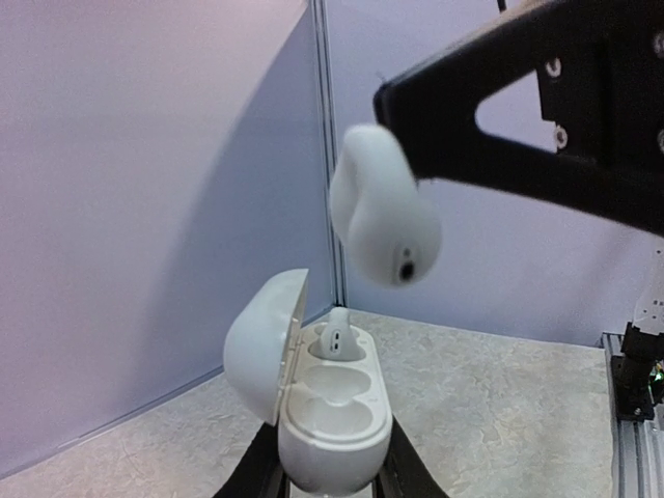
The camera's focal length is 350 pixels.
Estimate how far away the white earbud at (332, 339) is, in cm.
9.3
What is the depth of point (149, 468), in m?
0.396
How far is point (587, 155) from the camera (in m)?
0.075
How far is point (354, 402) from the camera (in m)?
0.071
